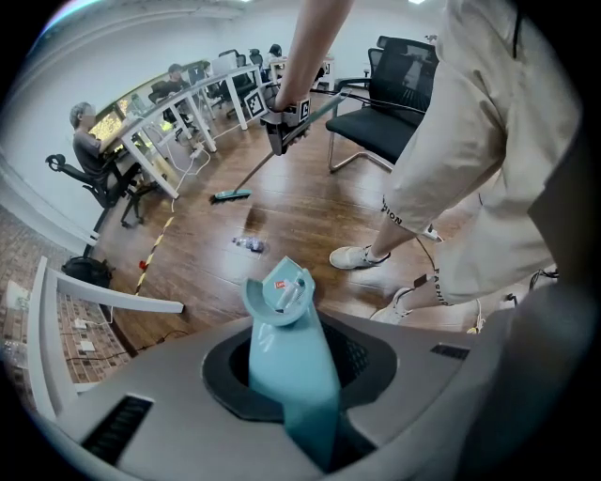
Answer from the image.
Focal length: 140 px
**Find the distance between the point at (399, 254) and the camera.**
29 inches

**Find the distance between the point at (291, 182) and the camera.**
40 inches

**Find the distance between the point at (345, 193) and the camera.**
37 inches

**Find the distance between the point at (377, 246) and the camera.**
22 inches

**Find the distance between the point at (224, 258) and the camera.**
31 inches

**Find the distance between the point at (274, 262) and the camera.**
30 inches

